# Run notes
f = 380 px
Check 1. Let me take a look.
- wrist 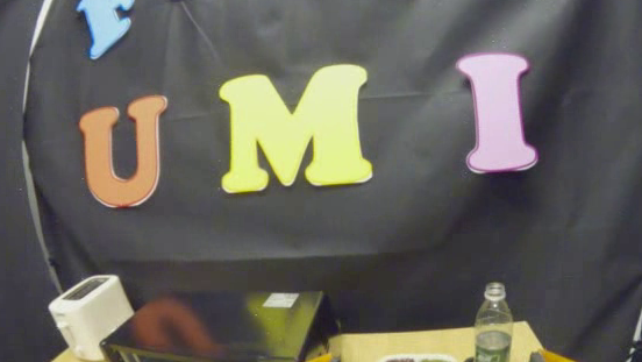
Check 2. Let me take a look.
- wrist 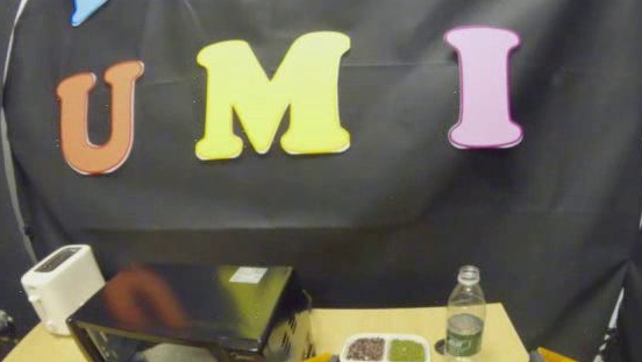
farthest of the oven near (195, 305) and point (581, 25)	point (581, 25)
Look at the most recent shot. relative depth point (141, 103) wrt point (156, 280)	24 centimetres
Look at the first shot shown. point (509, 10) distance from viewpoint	69 centimetres
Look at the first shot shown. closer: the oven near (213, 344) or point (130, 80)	the oven near (213, 344)
